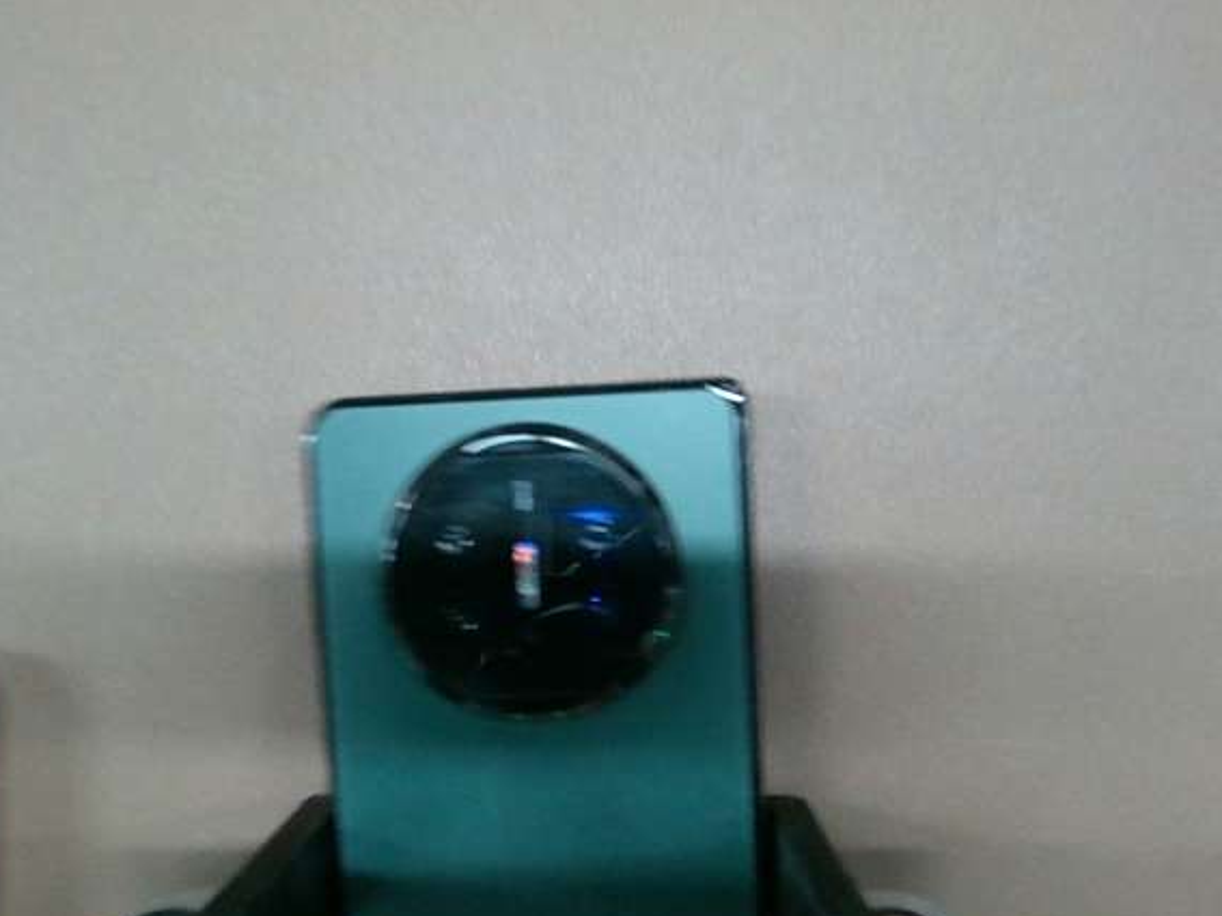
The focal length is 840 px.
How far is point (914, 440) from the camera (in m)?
0.14
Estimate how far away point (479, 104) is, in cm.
14.0
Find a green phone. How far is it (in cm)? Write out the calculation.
Pixel: (537, 692)
Opposite edges: (328, 711), (752, 696)
Span in pixels = √((752 - 328)² + (711 - 696)²) = 424 px
Real span ≈ 6.7 cm
Distance = focal length · real span / span in pixels = 840 · 6.7 / 424 = 13.3 cm
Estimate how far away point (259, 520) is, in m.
0.14
